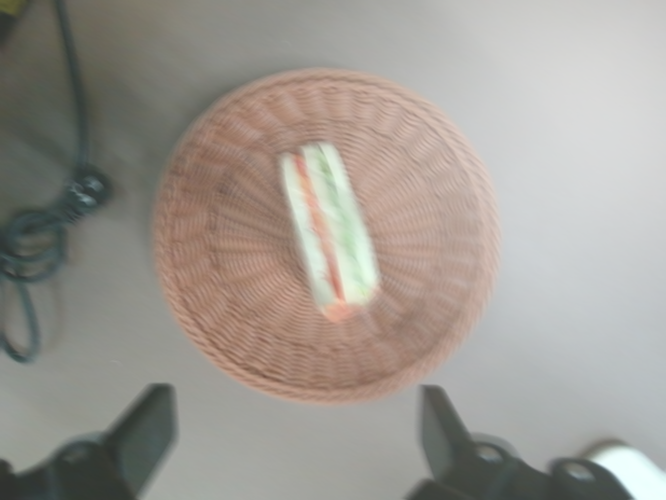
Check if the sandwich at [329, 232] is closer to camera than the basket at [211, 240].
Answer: Yes.
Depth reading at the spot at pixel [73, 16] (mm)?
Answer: I'd say 361 mm.
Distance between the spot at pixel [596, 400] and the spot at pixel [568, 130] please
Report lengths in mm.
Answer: My estimate is 294 mm.
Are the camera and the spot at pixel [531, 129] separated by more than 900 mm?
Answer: No.
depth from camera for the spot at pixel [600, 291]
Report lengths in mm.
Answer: Its depth is about 424 mm.
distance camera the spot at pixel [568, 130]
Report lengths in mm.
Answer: The camera is 385 mm from the spot at pixel [568, 130].
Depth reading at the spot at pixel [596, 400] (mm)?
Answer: Roughly 456 mm from the viewpoint.
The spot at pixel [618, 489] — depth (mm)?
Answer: I'd estimate 90 mm.
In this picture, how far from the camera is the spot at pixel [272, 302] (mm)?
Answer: Around 410 mm.
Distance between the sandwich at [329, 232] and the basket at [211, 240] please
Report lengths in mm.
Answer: Estimated: 145 mm.
